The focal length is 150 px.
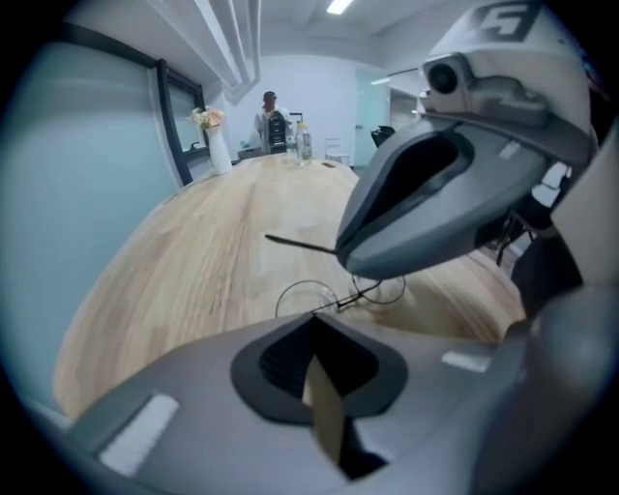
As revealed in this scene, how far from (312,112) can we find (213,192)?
11.029 feet

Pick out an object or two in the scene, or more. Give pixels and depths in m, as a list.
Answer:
- person [270,114]: 1.553 m
- wooden table [183,260]: 0.205 m

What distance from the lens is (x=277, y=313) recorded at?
14.0 cm

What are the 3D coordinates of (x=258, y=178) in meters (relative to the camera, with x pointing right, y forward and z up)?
(-0.205, 0.529, 0.262)

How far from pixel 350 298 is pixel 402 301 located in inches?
2.30

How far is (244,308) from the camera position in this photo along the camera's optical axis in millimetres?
144

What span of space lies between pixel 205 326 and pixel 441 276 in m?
0.291

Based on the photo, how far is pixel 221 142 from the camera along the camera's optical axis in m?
0.609

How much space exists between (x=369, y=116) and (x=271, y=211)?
13.544 feet

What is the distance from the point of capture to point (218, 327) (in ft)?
0.418

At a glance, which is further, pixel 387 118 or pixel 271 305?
pixel 387 118

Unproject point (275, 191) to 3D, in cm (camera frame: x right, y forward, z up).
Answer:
(-10.1, 39.3, 14.9)

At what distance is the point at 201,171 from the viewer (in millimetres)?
1478

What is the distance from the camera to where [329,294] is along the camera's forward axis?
6.07 inches

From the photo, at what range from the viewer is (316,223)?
257 millimetres

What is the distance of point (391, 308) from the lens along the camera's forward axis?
134 millimetres

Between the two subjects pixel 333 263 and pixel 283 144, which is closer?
pixel 333 263

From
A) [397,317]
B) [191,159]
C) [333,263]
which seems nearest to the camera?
[397,317]
